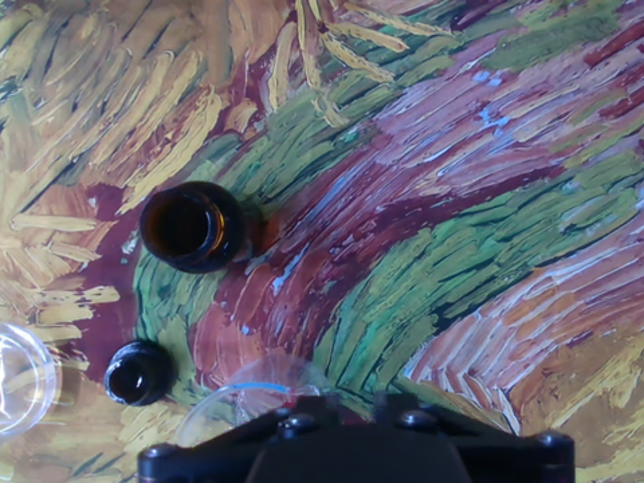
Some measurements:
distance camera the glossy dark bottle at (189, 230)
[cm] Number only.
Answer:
33.9
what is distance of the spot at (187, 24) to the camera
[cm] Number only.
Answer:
43.6
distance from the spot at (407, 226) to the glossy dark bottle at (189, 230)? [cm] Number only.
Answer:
15.7
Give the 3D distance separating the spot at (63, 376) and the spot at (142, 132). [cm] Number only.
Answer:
17.9
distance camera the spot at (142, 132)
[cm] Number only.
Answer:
43.7
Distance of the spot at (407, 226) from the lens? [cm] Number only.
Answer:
42.4
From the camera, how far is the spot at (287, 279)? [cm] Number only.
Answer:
43.0
